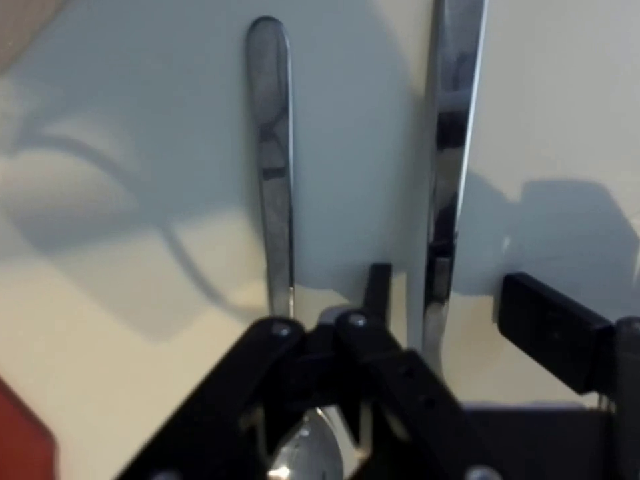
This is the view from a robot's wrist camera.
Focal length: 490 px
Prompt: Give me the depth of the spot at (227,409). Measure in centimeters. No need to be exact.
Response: 9 centimeters

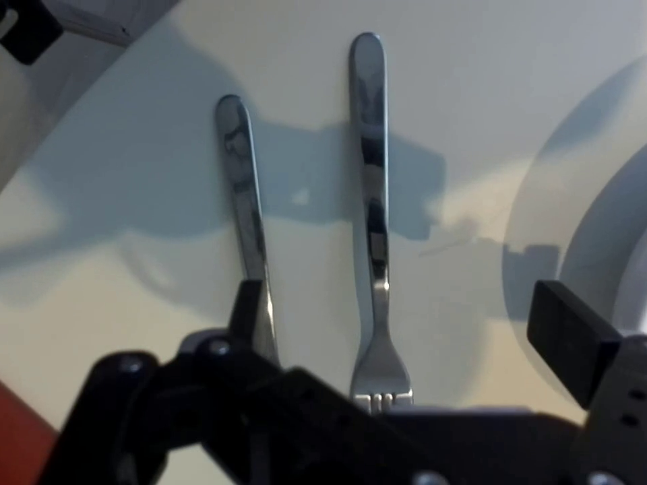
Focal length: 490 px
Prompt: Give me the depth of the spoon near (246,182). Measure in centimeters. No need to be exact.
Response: 21 centimeters

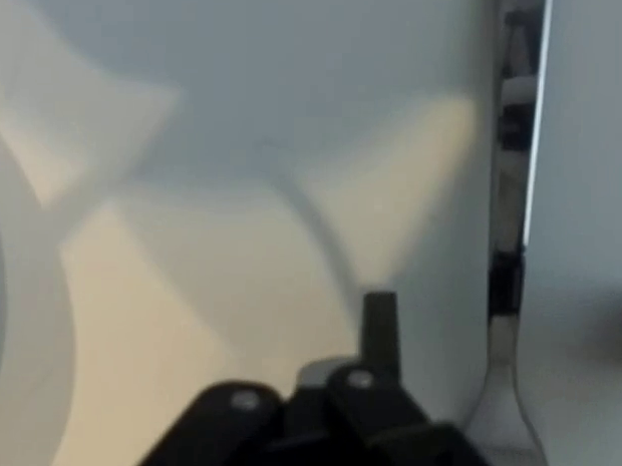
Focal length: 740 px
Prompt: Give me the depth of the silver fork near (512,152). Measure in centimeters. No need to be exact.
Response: 16 centimeters

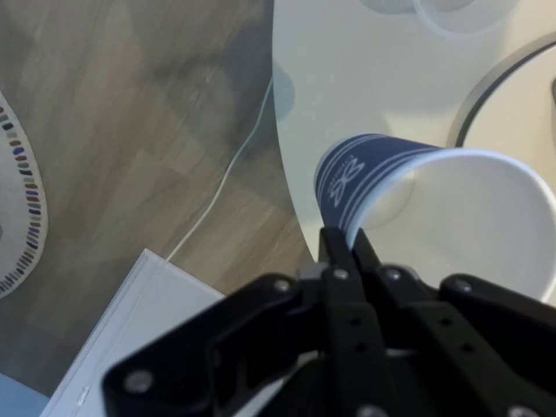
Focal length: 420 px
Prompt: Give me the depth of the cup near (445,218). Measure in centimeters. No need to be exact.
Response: 23 centimeters

